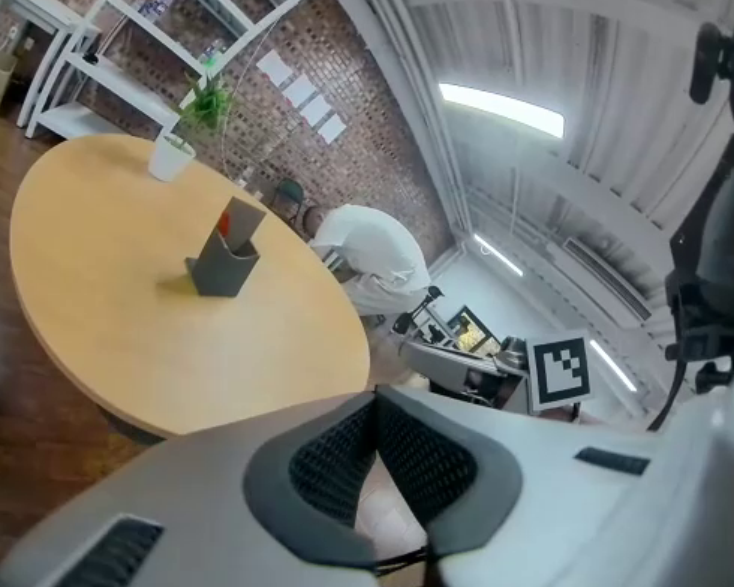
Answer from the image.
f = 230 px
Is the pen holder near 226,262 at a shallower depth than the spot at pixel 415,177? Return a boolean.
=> True
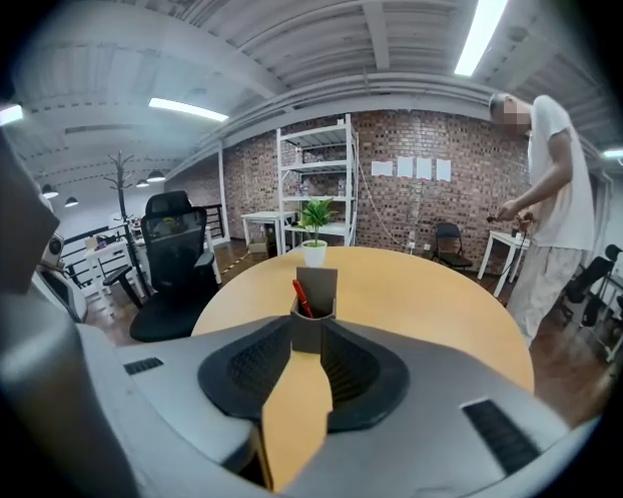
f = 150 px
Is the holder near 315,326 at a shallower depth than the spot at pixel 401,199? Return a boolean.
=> True
